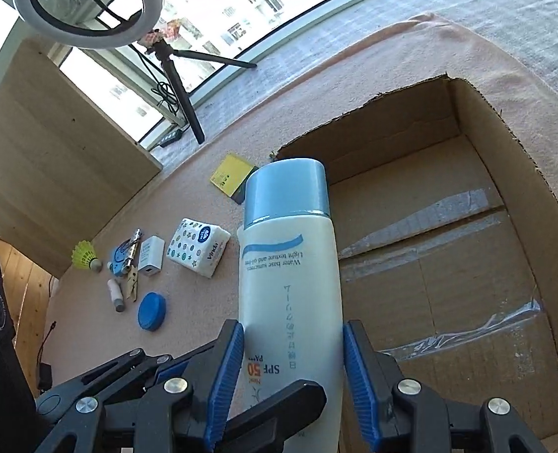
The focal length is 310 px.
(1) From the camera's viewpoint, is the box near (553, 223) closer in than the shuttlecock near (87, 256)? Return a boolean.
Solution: True
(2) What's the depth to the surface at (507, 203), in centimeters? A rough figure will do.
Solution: 17
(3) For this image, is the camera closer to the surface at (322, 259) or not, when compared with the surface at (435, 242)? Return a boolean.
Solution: True
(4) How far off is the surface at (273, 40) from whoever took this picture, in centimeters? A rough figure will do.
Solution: 53
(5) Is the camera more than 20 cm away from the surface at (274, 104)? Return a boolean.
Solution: True
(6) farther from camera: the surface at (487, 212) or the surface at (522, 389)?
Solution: surface at (487, 212)
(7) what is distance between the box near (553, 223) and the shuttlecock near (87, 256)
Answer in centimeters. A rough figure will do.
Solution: 68
